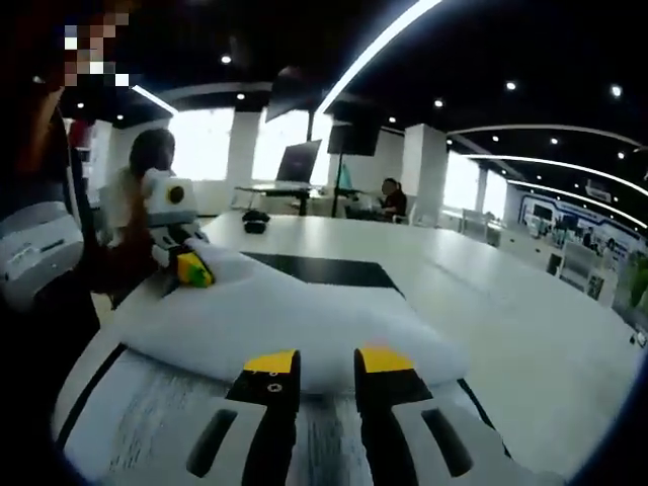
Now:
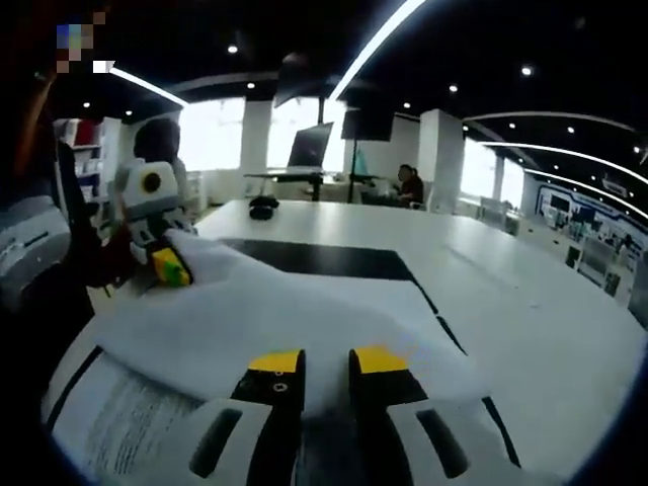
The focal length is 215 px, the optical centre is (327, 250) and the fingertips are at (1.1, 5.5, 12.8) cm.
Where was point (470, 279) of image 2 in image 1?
[449, 288]
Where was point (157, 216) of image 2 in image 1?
[176, 225]
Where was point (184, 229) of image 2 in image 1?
[202, 239]
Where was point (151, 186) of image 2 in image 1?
[175, 198]
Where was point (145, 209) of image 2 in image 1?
[168, 217]
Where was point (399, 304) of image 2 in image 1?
[385, 307]
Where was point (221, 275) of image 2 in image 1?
[239, 278]
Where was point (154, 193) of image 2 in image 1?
[177, 205]
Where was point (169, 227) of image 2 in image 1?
[188, 236]
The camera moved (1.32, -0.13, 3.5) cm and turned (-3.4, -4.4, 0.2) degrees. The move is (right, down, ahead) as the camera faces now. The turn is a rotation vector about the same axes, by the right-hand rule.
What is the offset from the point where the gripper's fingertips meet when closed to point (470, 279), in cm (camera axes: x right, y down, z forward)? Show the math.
Same point in image 1: (449, 288)
Lens distortion: too large to triangulate
Estimated depth: about 28.6 cm
Right of the camera: about 22.7 cm
Down from the camera: about 4.7 cm
From the fingertips = (right, down, depth) - fingertips = (22.7, 4.7, 28.6) - (1.1, 5.5, 12.8) = (21.6, -0.8, 15.8) cm
Between the fingers? no
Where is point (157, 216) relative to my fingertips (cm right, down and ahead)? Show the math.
Same point in image 1: (176, 225)
Lens distortion: too large to triangulate
Estimated depth: about 20.5 cm
Right of the camera: about -21.4 cm
Down from the camera: about -4.3 cm
From the fingertips = (right, down, depth) - fingertips = (-21.4, -4.3, 20.5) - (1.1, 5.5, 12.8) = (-22.5, -9.8, 7.7) cm
Between the fingers? no
